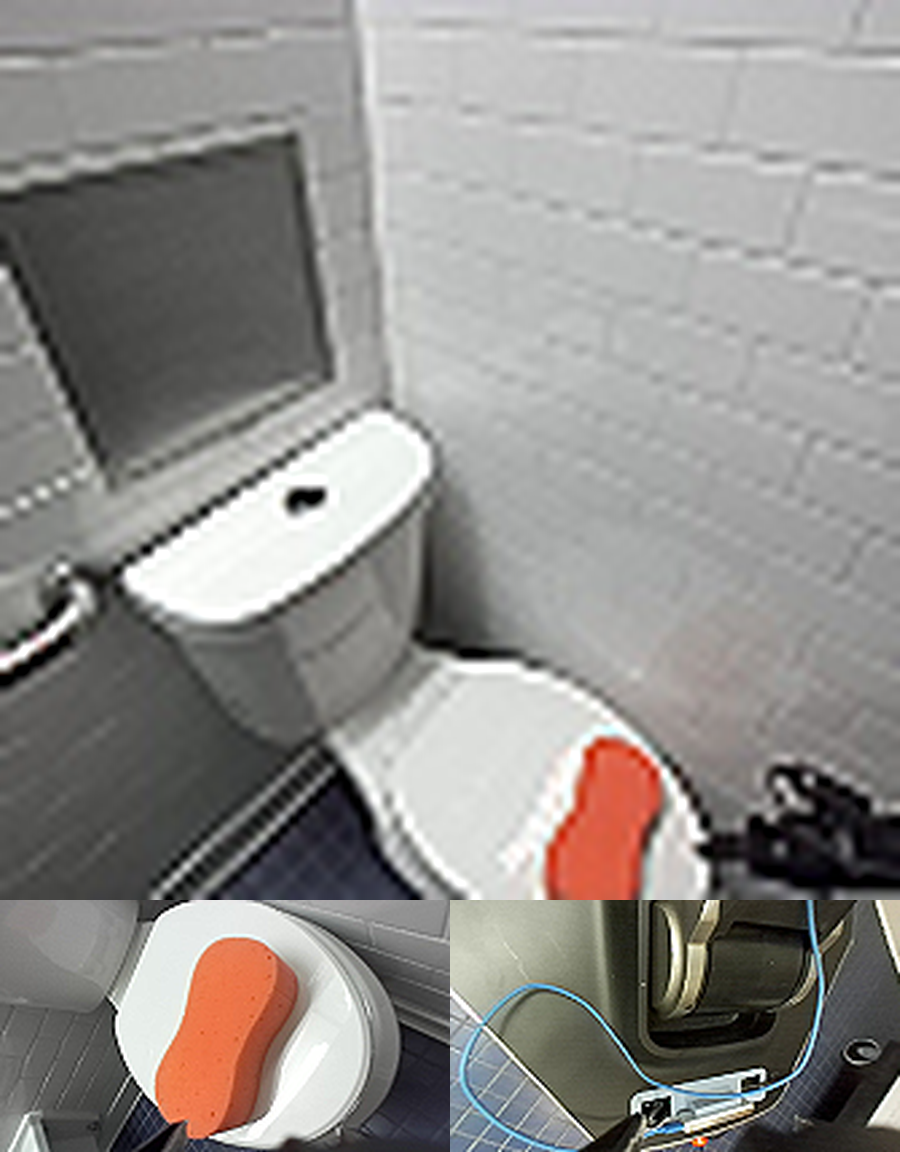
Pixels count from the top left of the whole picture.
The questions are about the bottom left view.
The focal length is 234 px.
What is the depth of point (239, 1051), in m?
0.233
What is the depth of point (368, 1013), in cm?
24.1
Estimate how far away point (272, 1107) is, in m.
0.265
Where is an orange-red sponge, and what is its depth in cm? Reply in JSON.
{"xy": [226, 1035], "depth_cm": 24.5}
